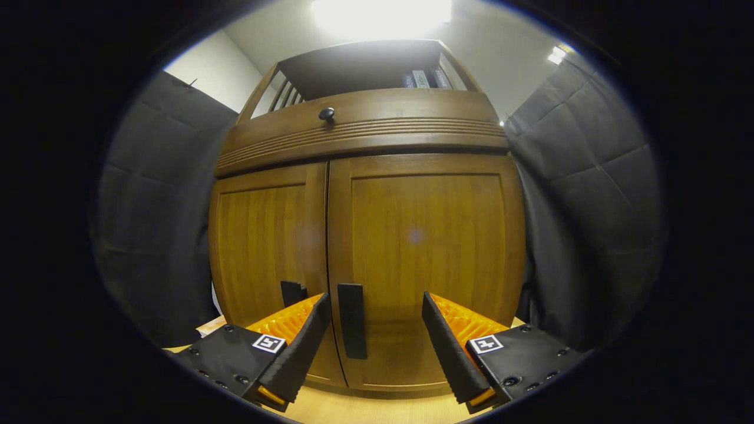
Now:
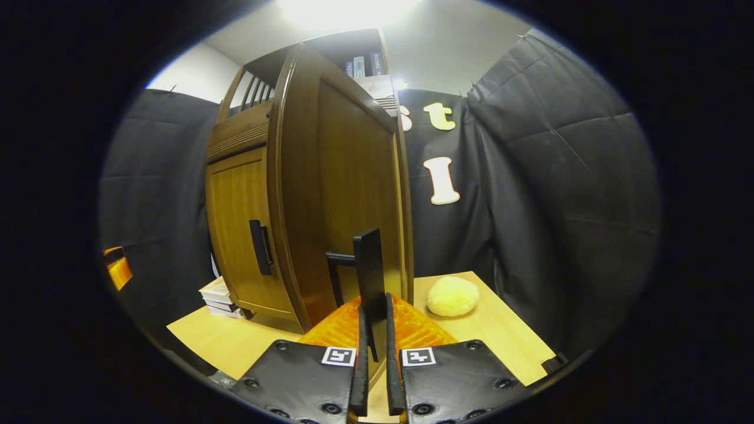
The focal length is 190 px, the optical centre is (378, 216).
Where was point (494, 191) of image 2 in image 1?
[534, 230]
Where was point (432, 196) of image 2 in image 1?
hidden
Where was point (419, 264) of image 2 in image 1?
hidden
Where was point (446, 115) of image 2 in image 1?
hidden
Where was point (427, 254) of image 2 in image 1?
hidden
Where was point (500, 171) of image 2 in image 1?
[541, 210]
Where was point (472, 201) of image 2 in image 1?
hidden
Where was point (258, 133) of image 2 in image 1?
[305, 138]
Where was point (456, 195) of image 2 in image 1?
hidden
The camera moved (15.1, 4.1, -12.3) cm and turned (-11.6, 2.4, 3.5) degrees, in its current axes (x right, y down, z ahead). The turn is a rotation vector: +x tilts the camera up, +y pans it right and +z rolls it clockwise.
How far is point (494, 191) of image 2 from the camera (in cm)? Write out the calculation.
Match in image 1: (534, 230)
Lens distortion: too large to triangulate
Depth by eye ≈ 91.0 cm
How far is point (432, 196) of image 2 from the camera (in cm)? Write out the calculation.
Match in image 1: hidden, so can't triangulate
Depth by eye ≈ 112.0 cm
